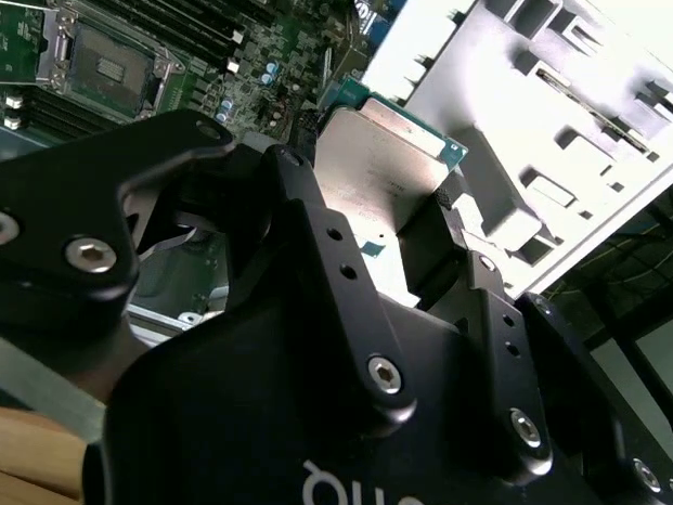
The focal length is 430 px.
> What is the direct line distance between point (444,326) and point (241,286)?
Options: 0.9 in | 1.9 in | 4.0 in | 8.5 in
1.9 in
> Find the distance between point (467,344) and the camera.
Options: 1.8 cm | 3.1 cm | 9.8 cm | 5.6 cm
9.8 cm
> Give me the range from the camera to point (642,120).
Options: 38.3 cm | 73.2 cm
38.3 cm
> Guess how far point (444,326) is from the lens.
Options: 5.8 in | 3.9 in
3.9 in
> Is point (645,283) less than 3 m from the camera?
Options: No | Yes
Yes
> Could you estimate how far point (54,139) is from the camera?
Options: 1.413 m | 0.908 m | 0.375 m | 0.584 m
0.375 m
